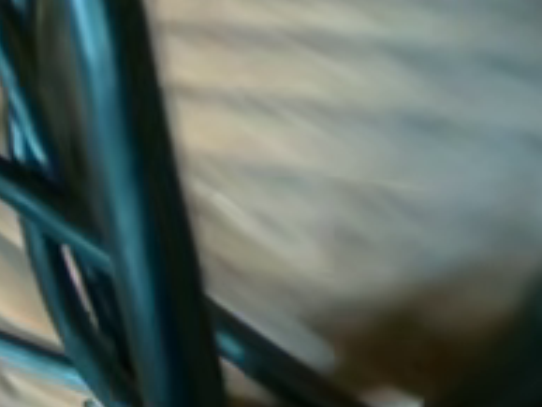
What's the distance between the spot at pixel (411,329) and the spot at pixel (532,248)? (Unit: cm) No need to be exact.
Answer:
Roughly 2 centimeters
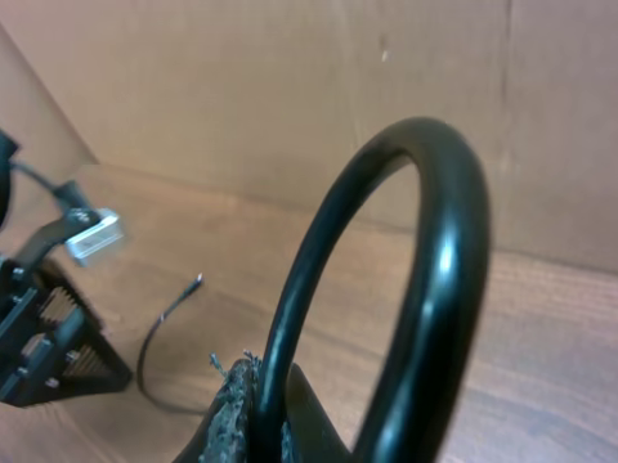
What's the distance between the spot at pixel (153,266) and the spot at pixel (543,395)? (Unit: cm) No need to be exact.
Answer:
Roughly 50 centimeters
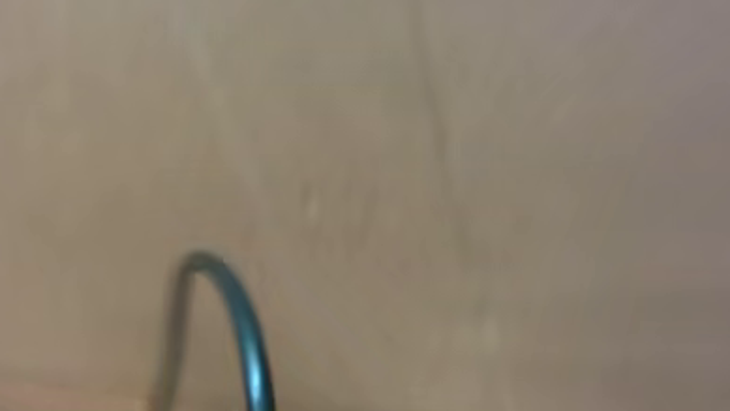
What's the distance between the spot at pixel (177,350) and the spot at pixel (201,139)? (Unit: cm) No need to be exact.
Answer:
Roughly 25 centimeters
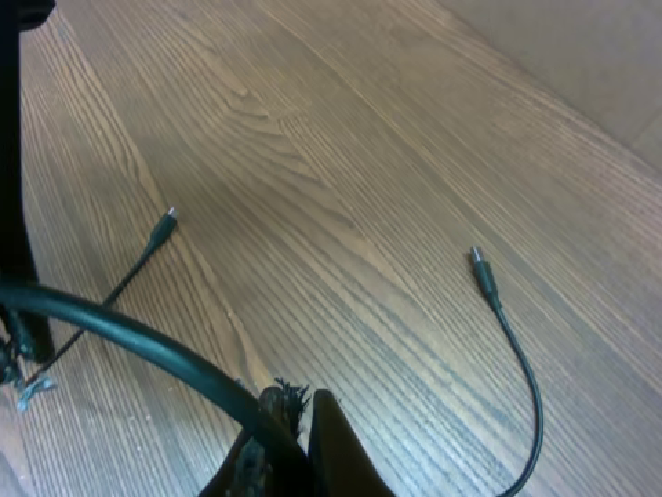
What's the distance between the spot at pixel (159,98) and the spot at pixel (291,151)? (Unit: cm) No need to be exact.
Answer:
Roughly 15 centimeters
